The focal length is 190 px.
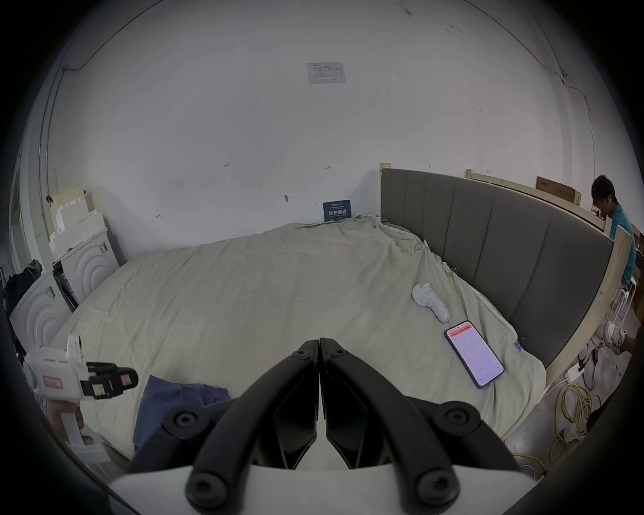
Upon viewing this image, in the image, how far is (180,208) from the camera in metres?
1.044

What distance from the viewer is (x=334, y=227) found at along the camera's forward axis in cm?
104.2

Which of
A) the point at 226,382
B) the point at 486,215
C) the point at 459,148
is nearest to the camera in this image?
the point at 226,382

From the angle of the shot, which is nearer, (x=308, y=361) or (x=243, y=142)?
(x=308, y=361)

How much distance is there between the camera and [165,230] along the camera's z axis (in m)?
1.087

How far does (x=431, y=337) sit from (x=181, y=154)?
152.8 centimetres

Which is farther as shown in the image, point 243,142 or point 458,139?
point 458,139

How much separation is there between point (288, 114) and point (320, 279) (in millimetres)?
975

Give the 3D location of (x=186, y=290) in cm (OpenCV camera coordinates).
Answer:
(-52.5, 12.7, 61.0)

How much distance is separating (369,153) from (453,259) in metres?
0.862

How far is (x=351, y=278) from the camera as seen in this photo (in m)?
0.583

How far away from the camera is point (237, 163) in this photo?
99.3 cm

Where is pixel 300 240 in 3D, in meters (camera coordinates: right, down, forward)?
(-0.106, -0.086, 0.922)

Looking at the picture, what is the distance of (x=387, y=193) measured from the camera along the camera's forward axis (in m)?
0.987

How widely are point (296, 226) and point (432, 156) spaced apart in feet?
3.554

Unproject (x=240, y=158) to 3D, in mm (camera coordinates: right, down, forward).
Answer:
(-489, -600, 979)

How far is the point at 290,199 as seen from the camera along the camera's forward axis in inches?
44.76

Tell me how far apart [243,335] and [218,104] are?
1262 mm

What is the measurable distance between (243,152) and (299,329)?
105.0 cm

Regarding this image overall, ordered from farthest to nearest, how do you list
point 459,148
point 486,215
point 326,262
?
point 459,148 → point 326,262 → point 486,215

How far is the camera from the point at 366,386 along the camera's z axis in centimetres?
6.0

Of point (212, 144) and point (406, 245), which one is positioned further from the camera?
point (212, 144)

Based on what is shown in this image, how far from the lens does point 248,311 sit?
501 millimetres
